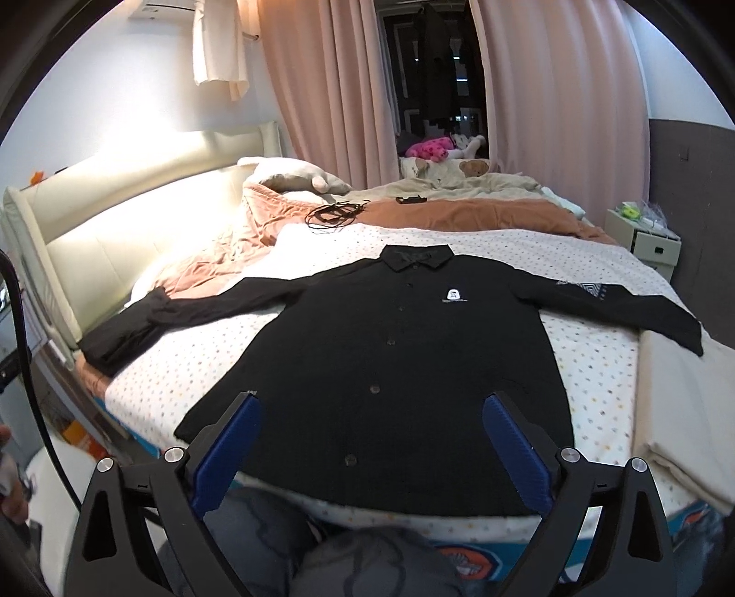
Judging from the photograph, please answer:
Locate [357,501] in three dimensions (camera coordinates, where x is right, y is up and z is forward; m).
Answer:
(-0.013, -0.175, 0.236)

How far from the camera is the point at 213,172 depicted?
1192 millimetres

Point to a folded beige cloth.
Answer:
(679, 413)

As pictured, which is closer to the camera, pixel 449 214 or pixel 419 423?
pixel 419 423

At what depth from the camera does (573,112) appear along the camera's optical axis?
3.151 feet

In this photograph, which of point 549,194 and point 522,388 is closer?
point 522,388

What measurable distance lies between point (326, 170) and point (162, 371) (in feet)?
5.264

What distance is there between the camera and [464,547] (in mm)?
225

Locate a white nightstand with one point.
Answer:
(652, 243)

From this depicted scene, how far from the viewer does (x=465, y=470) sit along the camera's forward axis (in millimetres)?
255

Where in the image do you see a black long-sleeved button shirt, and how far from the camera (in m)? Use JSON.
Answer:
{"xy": [404, 348], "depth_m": 0.437}

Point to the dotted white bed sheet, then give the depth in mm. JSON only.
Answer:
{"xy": [183, 367], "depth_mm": 462}

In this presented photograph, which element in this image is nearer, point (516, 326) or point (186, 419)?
point (186, 419)

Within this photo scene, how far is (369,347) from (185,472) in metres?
0.390

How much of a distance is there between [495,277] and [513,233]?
13.03 inches

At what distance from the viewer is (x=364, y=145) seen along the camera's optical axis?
1.501 m

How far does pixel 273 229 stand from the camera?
1.008m

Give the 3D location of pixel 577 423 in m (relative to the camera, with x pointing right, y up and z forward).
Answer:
(0.262, -0.133, 0.277)

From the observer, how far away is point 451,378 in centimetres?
37.2

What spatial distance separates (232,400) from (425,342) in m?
0.305

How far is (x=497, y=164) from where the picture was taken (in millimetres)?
1299
